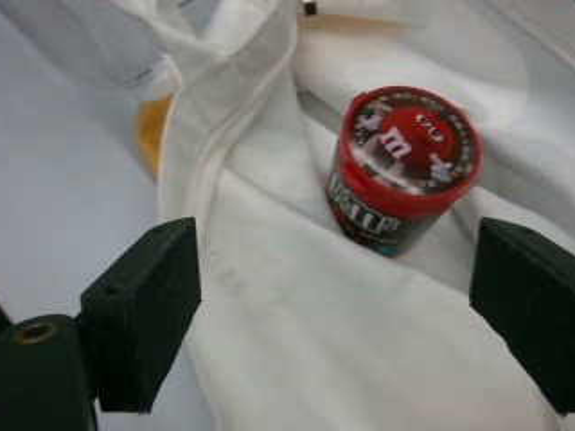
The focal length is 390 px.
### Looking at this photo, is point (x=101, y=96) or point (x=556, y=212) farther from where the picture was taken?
Point (x=101, y=96).

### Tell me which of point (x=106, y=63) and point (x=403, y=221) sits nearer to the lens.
Point (x=403, y=221).

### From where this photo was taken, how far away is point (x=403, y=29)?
About 25.1 cm.

